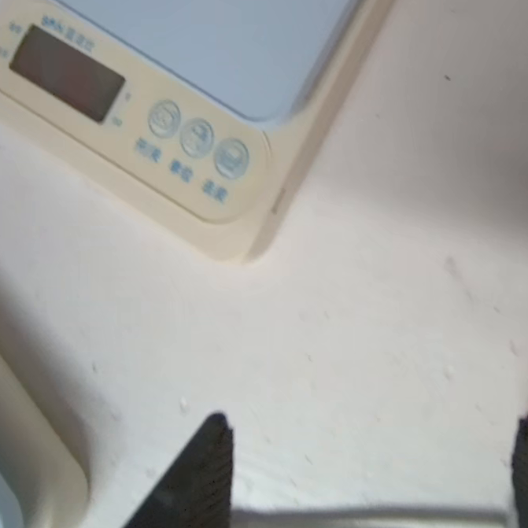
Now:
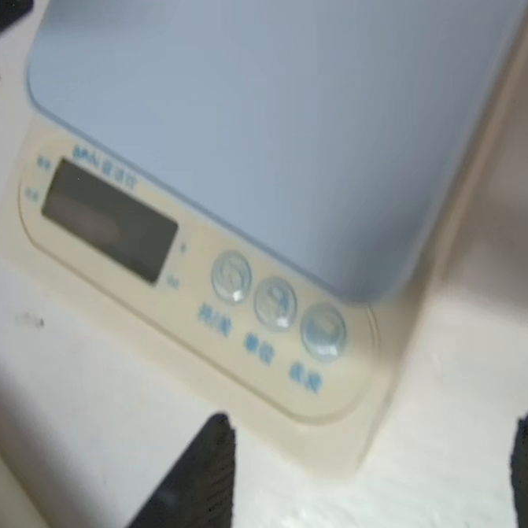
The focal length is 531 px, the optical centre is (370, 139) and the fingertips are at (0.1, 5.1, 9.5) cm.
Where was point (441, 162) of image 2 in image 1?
[328, 32]
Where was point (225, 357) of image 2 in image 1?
[153, 177]
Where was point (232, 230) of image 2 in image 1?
[174, 75]
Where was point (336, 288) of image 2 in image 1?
[250, 116]
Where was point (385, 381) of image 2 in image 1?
[274, 193]
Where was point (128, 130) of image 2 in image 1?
out of view
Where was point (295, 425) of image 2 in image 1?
[203, 224]
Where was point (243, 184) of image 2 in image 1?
[183, 41]
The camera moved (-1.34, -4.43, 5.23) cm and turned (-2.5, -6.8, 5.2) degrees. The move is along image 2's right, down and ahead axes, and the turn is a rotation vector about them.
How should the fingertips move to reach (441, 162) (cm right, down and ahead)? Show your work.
Same point in image 1: (328, 32)
Lens distortion: small, but non-square pixels can throw off triangulation
Estimated depth ~ 11.9 cm
Right of the camera = (x - centre x) * depth / focal length = (441 - 370) * 11.9 / 531 = 1.6 cm
Down from the camera = (y - centre y) * depth / focal length = (162 - 139) * 11.9 / 531 = 0.5 cm
Offset = (right, down, depth) - fingertips = (1.6, 0.5, 11.9) - (0.1, 5.1, 9.5) = (1.5, -4.6, 2.4) cm
Between the fingers? no
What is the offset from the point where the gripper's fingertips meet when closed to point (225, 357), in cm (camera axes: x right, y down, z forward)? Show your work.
Same point in image 1: (153, 177)
Lens distortion: small
With the camera's turn undone = (153, 177) rotated by (2.5, 6.8, -5.2) degrees = (227, 169)
Disparity in y = 169 - 357 = -188 px
Pixels from centre = 169 - 139 = 30 px
Depth = (focal length * move down - pixels from centre * move ahead) / disparity = (531 * (-4.43) - 30 * 5.23) / (-188) = (-2352.33 - 156.9) / (-188) = -2509.23 / (-188) = 13.3 cm
Right of the camera ~ -3.7 cm
Down from the camera ~ 5.2 cm
Offset = (right, down, depth) - fingertips = (-3.7, 5.2, 13.3) - (0.1, 5.1, 9.5) = (-3.8, 0.1, 3.8) cm
Between the fingers? no
